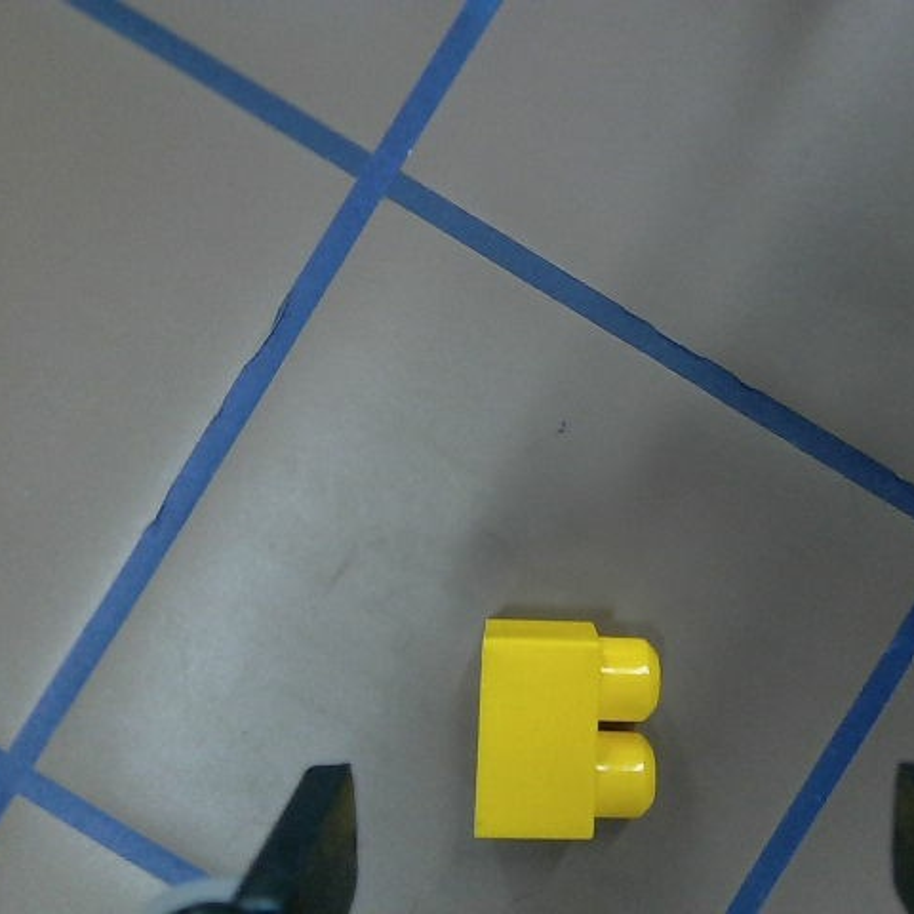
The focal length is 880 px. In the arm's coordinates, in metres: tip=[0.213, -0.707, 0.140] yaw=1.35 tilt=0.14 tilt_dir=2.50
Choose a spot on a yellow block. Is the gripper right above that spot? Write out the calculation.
Yellow block: pixel (555, 772)
Spot straight below the gripper: (586, 649)
Error right in the picture ≈ -0.011 m
Error up in the picture ≈ -0.038 m
Picture right, in the arm's axes = (cos(yaw), sin(yaw)) = (cos(1.35), sin(1.35)) = (0.219, 0.976)
Picture up, in the arm's axes = (-sin(yaw), cos(yaw)) = (-0.976, 0.219)
Move = error right * picture right + error up * picture up = -0.011 * (0.219, 0.976) + (-0.038) * (-0.976, 0.219) = (0.035, -0.019) m
Goal = tip + move = (0.213, -0.707) + (0.035, -0.019) = (0.248, -0.726) m
Distance to move = sqrt(0.035^2 + (-0.019)^2) = 0.040 m
Lined up (within 0.02 m)? 0.040 >= 0.02, so no
